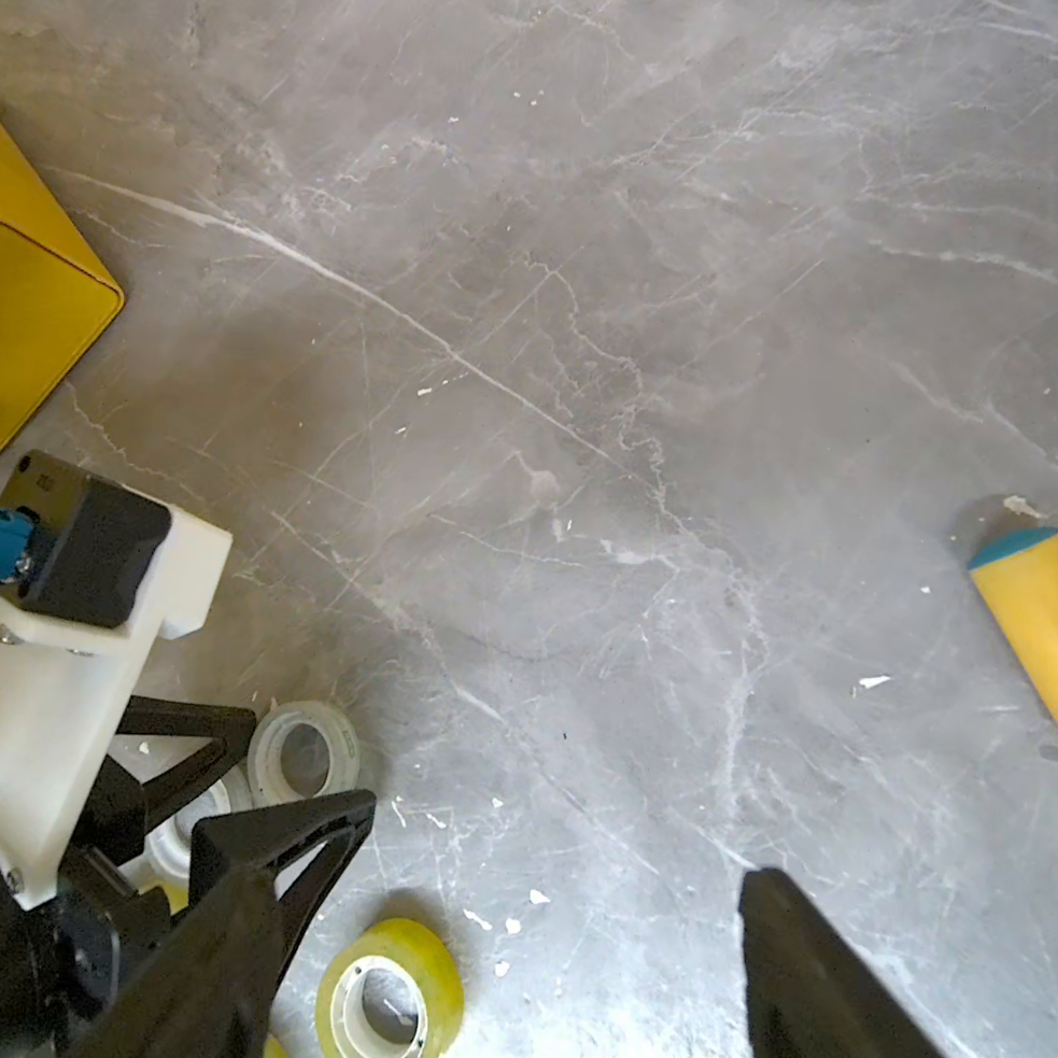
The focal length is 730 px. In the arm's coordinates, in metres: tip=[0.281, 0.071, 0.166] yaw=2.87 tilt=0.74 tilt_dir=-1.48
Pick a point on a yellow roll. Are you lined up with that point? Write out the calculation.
Yellow roll: pixel (389, 1012)
Spot straight below the gripper: (645, 760)
Gap right in the picture ≈ -0.093 m
Gap up in the picture ≈ -0.084 m
Picture right, in the arm's axes = (cos(yaw), sin(yaw)) = (cos(2.87), sin(2.87)) = (-0.963, 0.268)
Picture up, in the arm's axes = (-sin(yaw), cos(yaw)) = (-0.268, -0.963)
Move = gap right · picture right + gap up · picture up = -0.093 · (-0.963, 0.268) + (-0.084) · (-0.268, -0.963) = (0.112, 0.056) m
Goal = tip + move = (0.281, 0.071) + (0.112, 0.056) = (0.393, 0.127) m
Length of the move = √(0.112² + 0.056²) = 0.125 m
Lined up (within 0.02 m)? 0.125 ≥ 0.02, so no
